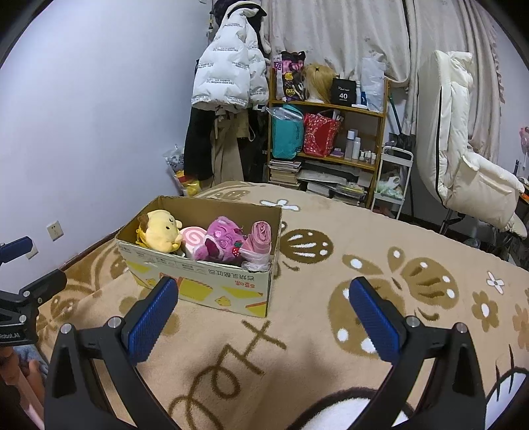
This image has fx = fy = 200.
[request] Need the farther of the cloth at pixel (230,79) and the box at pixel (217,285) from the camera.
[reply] The cloth is more distant.
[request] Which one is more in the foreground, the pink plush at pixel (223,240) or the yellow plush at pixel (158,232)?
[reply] the pink plush
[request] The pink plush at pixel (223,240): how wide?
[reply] Something like 4.7 centimeters.
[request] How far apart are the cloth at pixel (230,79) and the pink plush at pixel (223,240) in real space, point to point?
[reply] About 93.5 centimeters, straight-line.
